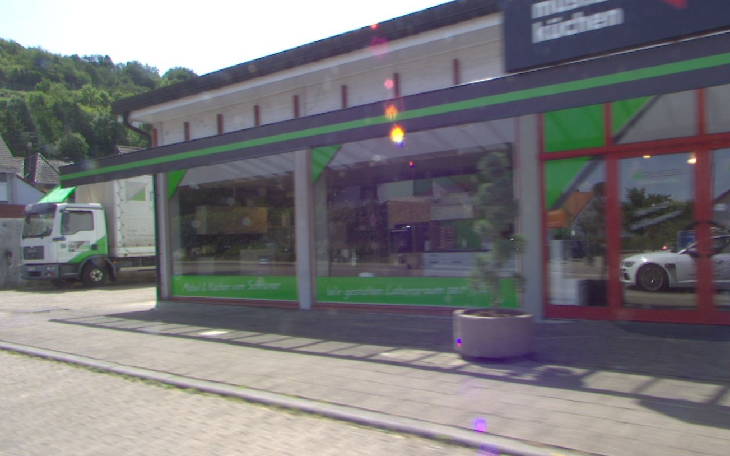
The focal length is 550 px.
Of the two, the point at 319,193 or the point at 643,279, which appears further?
the point at 643,279

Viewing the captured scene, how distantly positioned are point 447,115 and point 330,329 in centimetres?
347

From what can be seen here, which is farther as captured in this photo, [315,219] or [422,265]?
[422,265]

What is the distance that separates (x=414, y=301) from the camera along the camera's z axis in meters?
9.00

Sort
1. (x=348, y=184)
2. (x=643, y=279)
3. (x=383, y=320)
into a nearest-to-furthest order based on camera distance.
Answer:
1. (x=383, y=320)
2. (x=643, y=279)
3. (x=348, y=184)

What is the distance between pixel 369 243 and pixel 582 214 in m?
5.32

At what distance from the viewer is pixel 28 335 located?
833cm

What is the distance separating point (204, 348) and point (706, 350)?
18.3 ft

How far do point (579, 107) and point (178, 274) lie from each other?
34.5 feet

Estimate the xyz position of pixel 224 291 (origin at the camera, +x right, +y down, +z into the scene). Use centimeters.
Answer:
(-293, 129, 1208)

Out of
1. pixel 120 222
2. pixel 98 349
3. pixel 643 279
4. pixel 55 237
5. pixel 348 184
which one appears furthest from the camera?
pixel 120 222

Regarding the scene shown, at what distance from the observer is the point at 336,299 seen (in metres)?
10.1

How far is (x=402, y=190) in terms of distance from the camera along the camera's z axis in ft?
39.3

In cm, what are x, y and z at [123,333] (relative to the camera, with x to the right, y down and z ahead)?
(-341, 145, 826)

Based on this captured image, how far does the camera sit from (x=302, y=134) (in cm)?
760

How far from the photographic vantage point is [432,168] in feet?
36.8

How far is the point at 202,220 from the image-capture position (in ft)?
44.5

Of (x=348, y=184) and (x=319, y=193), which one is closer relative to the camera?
(x=319, y=193)

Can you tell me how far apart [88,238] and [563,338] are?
15974 mm

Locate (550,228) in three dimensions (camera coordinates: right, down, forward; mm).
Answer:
(2628, 1, 7544)

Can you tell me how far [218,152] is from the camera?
8765 millimetres

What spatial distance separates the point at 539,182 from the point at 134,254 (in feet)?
49.9

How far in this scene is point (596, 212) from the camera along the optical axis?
10.9 m
